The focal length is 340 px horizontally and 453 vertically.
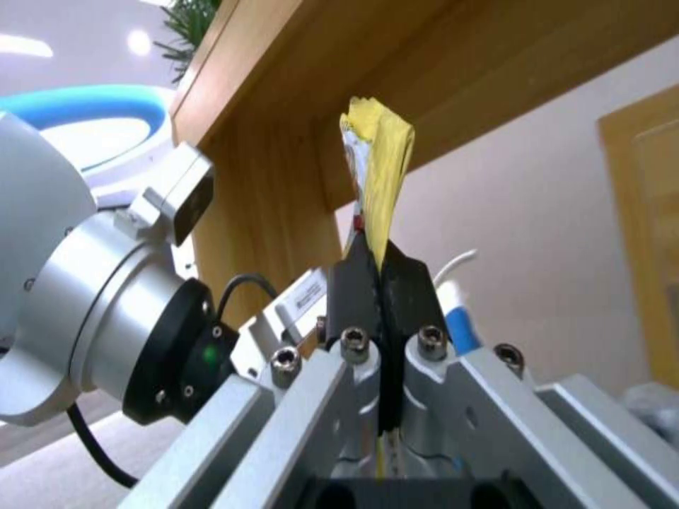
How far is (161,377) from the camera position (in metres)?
0.196

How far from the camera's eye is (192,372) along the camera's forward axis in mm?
200

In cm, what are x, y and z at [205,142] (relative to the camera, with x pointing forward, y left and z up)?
(64.0, 25.2, 15.5)

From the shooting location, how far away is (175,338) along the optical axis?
19.4 centimetres

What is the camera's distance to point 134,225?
20.2cm

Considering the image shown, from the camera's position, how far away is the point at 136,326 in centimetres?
19.1

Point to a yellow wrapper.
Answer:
[375,162]

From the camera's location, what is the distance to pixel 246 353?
0.692 ft

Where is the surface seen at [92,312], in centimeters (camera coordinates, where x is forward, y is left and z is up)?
(18.9, 13.8, -2.5)

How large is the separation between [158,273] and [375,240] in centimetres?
13.9

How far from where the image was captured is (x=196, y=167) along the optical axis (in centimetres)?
21.1

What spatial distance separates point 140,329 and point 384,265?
0.145 m

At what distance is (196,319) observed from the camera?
0.204 meters

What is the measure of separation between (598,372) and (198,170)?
859 mm
